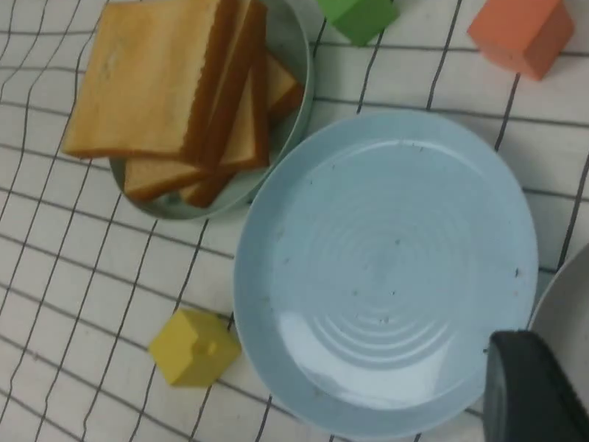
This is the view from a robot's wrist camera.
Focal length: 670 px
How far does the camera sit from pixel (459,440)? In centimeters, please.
33.3 centimeters

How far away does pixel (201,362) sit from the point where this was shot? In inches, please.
16.0 inches

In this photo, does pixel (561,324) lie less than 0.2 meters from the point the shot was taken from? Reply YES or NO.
NO

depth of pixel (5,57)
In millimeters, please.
682 millimeters

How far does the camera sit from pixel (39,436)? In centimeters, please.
50.9 centimeters

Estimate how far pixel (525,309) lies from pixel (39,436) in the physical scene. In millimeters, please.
375 millimeters

